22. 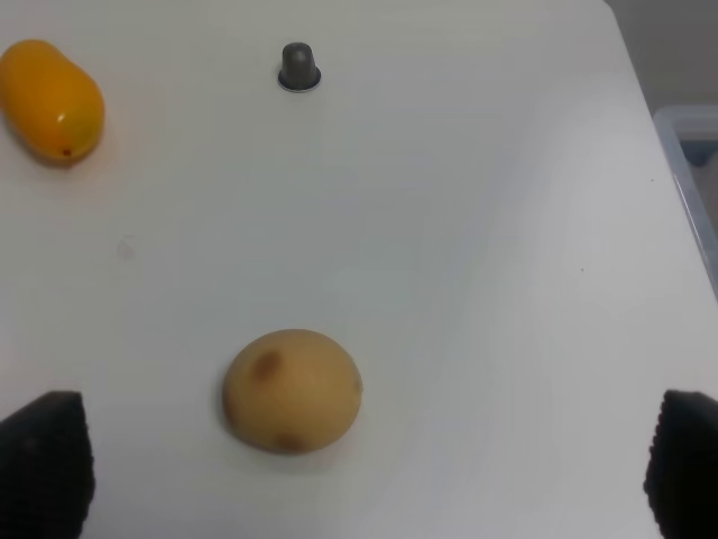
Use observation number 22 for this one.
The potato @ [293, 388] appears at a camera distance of 13.7in.
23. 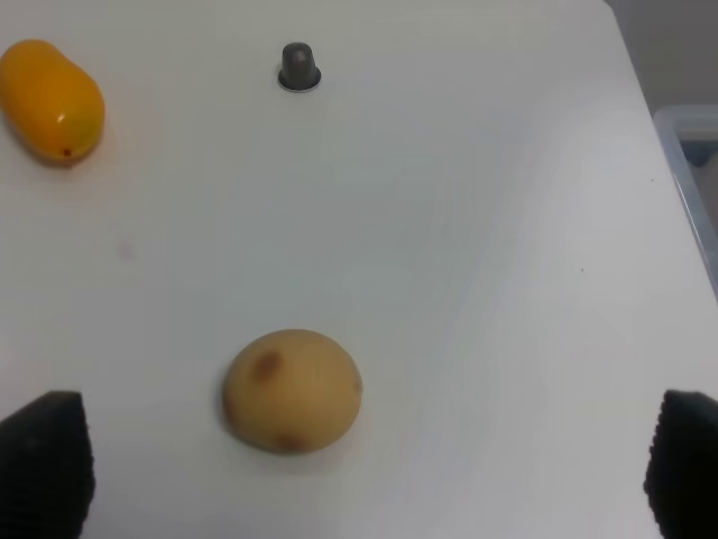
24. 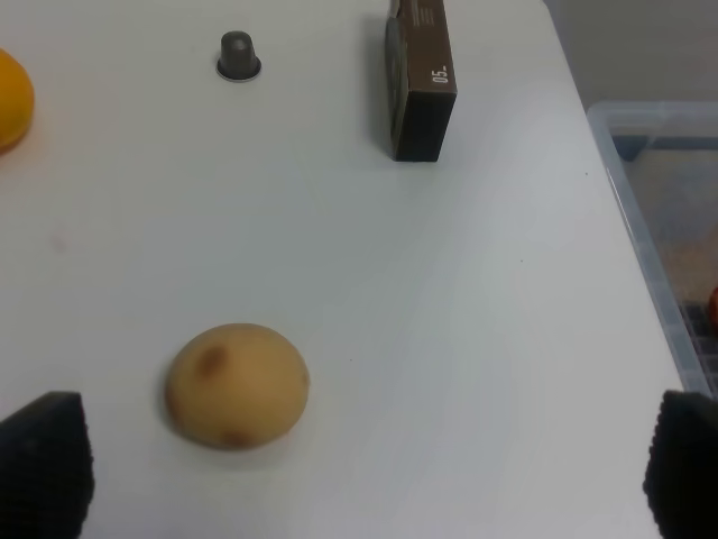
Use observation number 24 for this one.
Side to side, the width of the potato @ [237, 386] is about 3.0in.
